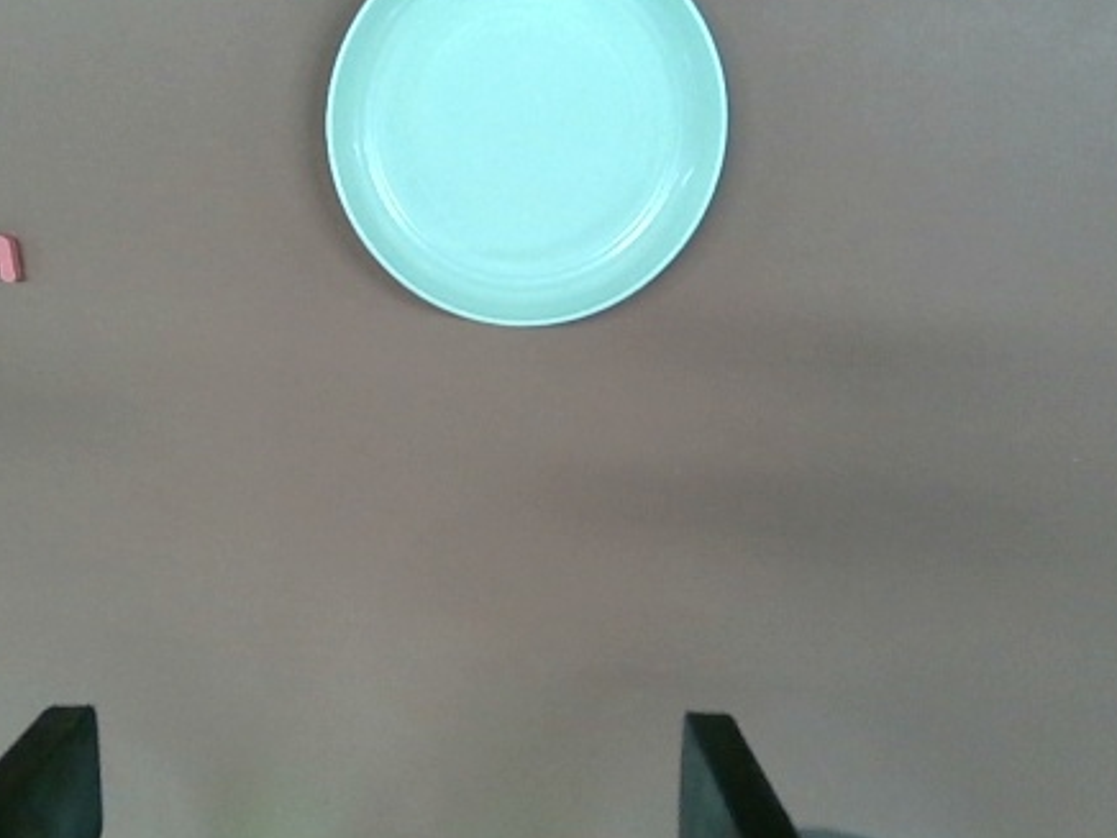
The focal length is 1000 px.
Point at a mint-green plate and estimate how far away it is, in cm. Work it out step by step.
Position in the image: (529, 88)
Edge pixels: (329, 120), (726, 120)
Apparent span = 726 − 329 = 397 px
Physical span ≈ 19.7 cm
Depth = focal length × physical span ÷ apparent span = 1000 × 19.7 ÷ 397 = 49.6 cm
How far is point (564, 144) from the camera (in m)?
0.513
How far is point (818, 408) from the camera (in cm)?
56.2
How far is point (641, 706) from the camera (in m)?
0.625
